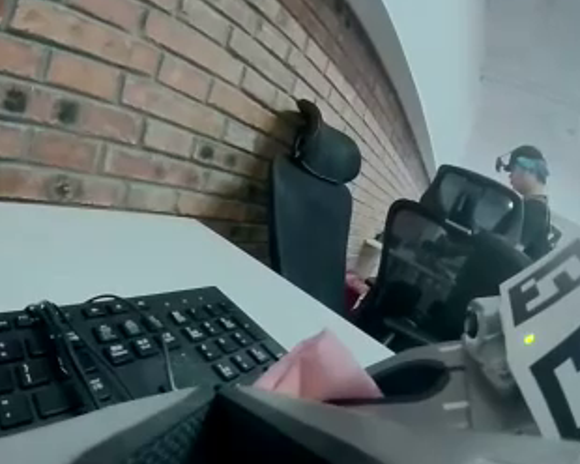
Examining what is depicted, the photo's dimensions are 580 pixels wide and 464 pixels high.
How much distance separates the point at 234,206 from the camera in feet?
2.332

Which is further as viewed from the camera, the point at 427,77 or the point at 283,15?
the point at 427,77

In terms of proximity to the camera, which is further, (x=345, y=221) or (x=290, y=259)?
(x=345, y=221)

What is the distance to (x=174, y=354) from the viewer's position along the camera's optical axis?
0.540ft

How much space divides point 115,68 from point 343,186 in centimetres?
70.5

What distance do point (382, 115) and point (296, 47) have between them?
70.7cm

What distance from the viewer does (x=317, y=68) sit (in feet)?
2.480

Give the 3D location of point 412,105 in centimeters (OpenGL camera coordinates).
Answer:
(56.9, 56.3, -124.6)

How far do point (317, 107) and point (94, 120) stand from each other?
474 millimetres

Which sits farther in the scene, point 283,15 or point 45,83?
point 283,15

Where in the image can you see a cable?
(55,330)

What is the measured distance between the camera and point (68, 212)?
0.344 metres

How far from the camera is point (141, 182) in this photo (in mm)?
466

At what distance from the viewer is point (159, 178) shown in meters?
0.498

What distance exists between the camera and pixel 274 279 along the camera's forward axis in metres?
0.454

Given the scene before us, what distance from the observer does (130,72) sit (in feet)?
1.216

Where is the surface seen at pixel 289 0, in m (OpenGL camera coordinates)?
(0.028, 0.538, -0.575)

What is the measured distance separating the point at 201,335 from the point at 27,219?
300 mm
